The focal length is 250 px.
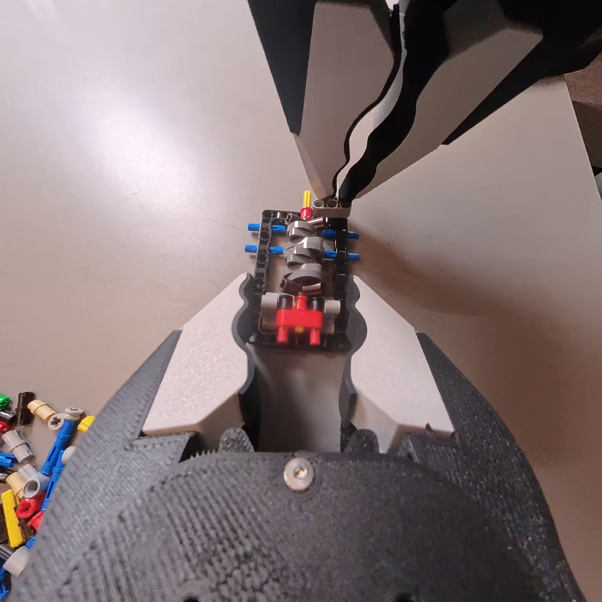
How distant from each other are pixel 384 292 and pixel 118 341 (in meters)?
0.16

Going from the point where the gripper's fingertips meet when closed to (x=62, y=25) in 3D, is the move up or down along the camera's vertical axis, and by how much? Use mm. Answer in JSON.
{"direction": "up", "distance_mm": 227}

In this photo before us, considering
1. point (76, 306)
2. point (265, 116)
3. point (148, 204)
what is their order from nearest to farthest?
1. point (76, 306)
2. point (148, 204)
3. point (265, 116)

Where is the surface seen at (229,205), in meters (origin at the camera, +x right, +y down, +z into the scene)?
(-0.049, -0.066, 0.175)

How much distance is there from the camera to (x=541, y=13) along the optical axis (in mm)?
64

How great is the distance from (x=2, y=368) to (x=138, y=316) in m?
0.07

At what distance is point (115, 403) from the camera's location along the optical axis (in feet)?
0.22

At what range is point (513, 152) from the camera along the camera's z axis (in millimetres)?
201

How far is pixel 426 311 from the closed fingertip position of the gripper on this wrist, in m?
0.08

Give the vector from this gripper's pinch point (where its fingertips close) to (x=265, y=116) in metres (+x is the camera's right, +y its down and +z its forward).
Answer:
(-0.028, -0.132, 0.048)

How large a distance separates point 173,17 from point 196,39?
3.8 centimetres

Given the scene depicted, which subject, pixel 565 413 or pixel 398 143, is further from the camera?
pixel 565 413

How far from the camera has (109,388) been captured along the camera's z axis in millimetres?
135

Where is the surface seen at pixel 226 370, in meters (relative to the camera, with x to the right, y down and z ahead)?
(-0.023, 0.021, 0.077)

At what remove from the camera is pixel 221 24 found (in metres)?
0.23

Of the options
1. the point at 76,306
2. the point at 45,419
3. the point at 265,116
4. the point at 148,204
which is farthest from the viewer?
the point at 265,116

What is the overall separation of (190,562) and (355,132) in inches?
9.60

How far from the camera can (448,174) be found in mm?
191

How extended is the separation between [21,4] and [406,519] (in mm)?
444

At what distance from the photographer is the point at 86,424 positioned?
124 millimetres

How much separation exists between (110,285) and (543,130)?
0.35 metres

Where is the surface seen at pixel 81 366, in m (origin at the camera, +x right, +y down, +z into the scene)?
(-0.120, 0.036, 0.138)

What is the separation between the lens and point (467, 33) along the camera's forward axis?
70 millimetres

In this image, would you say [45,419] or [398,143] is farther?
[45,419]

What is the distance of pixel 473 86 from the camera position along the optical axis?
0.268 ft

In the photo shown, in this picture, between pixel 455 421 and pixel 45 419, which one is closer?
pixel 455 421

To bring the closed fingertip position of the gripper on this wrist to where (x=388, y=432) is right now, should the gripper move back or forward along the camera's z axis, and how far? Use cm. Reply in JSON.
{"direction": "back", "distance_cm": 8.8}
